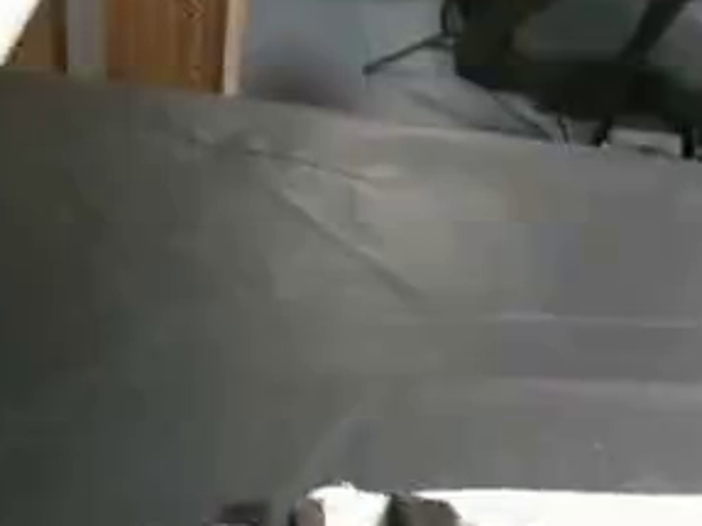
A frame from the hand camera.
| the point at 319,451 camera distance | 251 millimeters |
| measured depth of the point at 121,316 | 281 millimeters |
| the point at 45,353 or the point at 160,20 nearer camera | the point at 45,353 |
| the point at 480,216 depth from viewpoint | 371 millimeters |
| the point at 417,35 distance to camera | 2688 millimeters |
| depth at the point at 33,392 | 247 millimeters |
